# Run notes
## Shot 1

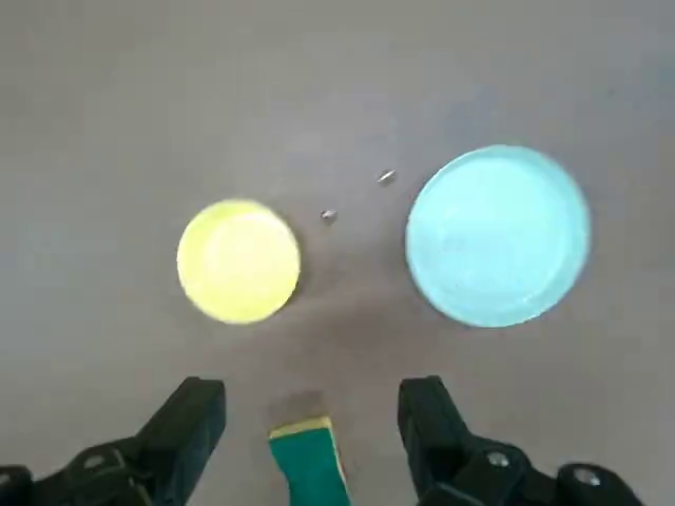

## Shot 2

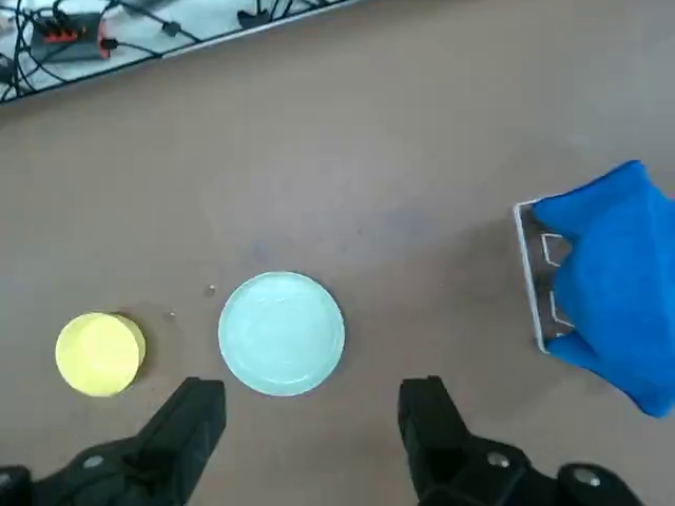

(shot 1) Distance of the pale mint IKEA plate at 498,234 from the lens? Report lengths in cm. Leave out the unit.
42.8
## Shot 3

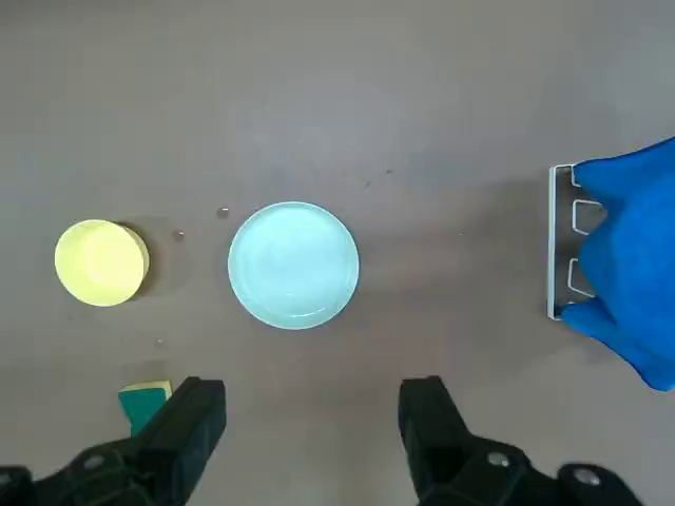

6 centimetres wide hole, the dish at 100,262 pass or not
No
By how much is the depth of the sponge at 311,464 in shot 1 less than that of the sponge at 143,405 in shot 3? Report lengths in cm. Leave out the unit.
16.1
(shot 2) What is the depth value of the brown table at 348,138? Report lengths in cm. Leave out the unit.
59.2
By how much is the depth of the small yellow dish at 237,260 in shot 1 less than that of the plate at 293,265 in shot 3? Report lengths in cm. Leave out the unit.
16.0
